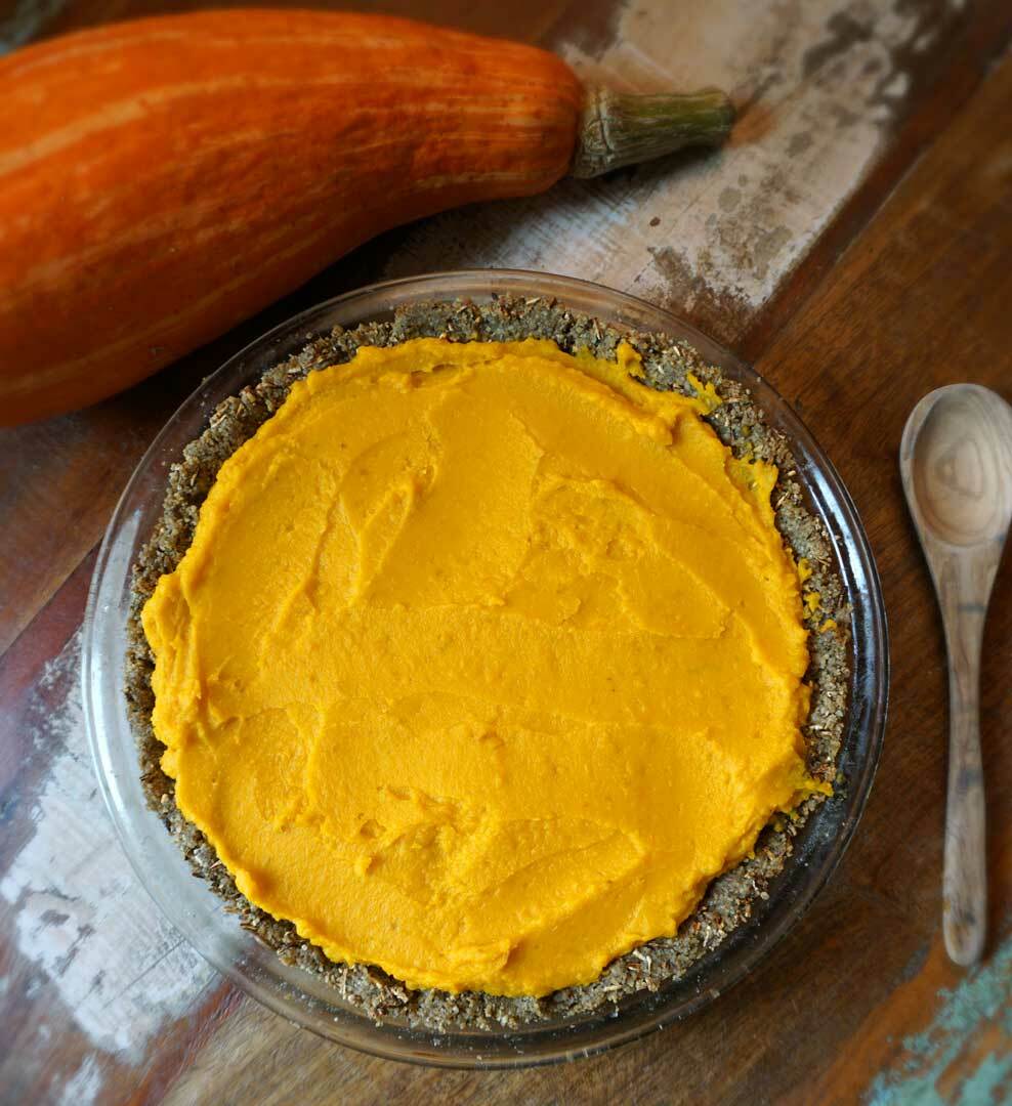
Can you estimate how wide the orange pie filling at pixel <480, 665> actually is? Report lengths in inches. Tell me briefly. Answer: I'd put it at 7.8 inches.
The spoon handle at pixel <964, 774> — real length? Report lengths in inches. Tell me briefly. Answer: 5.2 inches, roughly.
Width of the squash stem at pixel <646, 127> please. Report lengths in inches. Tell me briefly. Answer: Looks like 0.8 inches.
How wide should I open the fingers to get around the crumbly seed crust at pixel <790, 523>? Report lengths in inches. Tell me briefly. Answer: Probably around 8.8 inches.
4 inches wide hole, the glass pie dish at pixel <315, 990> pass or not Answer: No.
Quick one: depth of the squash stem at pixel <646, 127>? Report lengths in inches. Tell me briefly. Answer: Maybe 19.1 inches.
